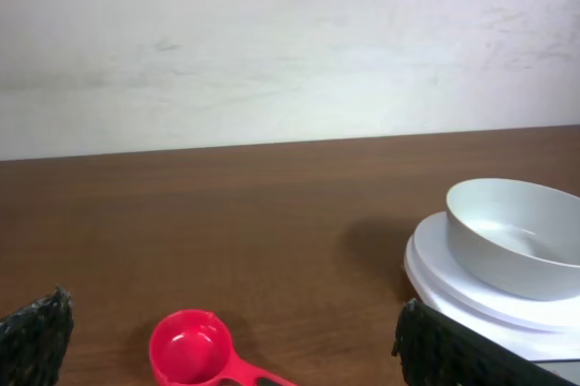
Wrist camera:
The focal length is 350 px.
Input: Does the robot need to move its hand up or down, as its camera sees things, to point at the scoop near (194, 359)?
Output: Looks like down.
Input: need to line the fingers up with the bowl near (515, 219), which way, left or right?
Output: Right for the bowl.
Input: Operator question: how far should I jog the arm left/right and up/down to center on the scale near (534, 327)? A rough figure will do.
Output: 0.22 m to the right and 0.13 m down, roughly.
Input: teleop check: sideways distance from claw to the scoop near (194, 359)? A rough figure will do.
Output: Estimate: 0.03 m to the left.
Input: By how much should the gripper move forward to bring its tips level with the scale? A rough figure will do.
Output: That'd be 0.11 m.
Input: In this picture, how far from the camera is the scoop near (194, 359)? A rough figure will do.
Output: I'd say 0.26 m.
